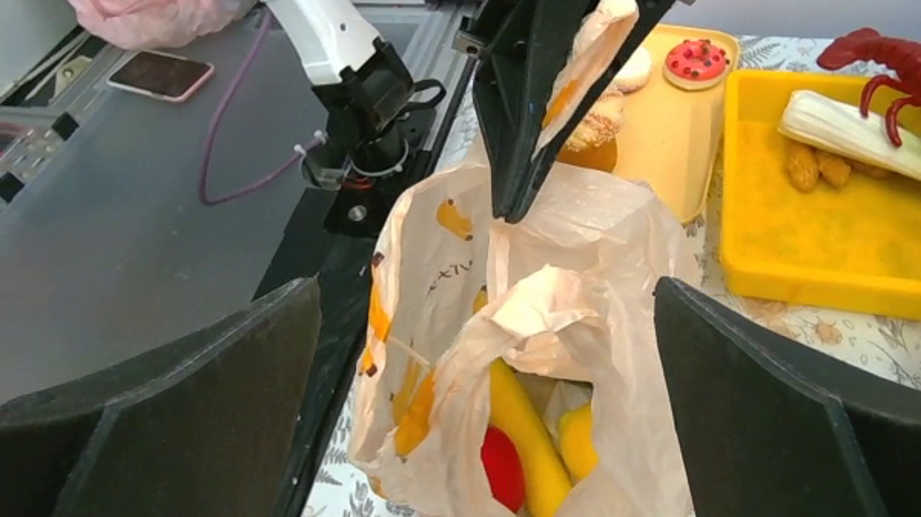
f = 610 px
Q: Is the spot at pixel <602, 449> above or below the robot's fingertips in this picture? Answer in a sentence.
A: In the picture, the spot at pixel <602, 449> is below the robot's fingertips.
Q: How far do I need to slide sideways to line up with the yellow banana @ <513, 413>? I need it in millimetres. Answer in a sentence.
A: With respect to the gripper tips, the lateral displacement of the yellow banana @ <513, 413> is 17 mm to the right.
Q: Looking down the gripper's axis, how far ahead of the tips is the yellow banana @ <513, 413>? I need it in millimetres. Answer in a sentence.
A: Along the tool axis, the yellow banana @ <513, 413> sits beyond the tool tip by 91 mm.
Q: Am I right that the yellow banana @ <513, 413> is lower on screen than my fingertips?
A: Yes.
